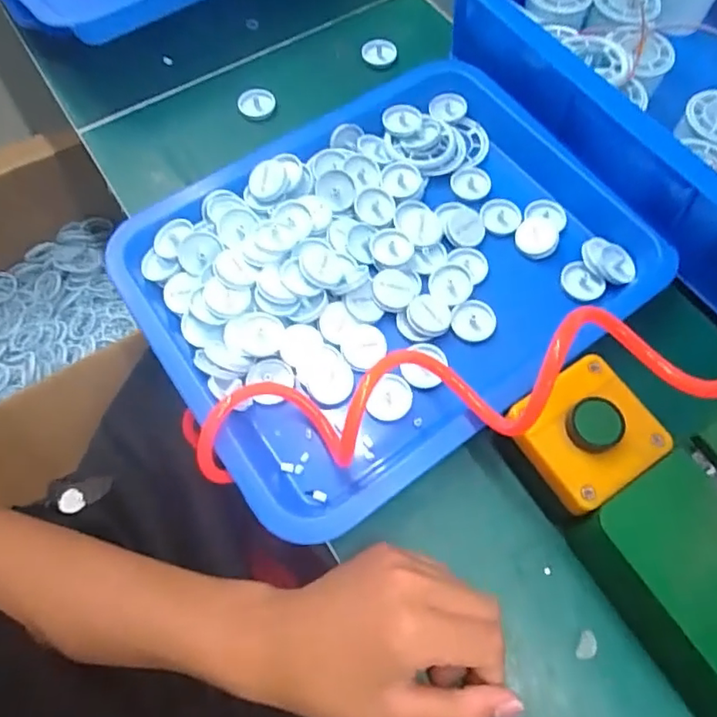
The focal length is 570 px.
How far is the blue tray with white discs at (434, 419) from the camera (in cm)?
40.7
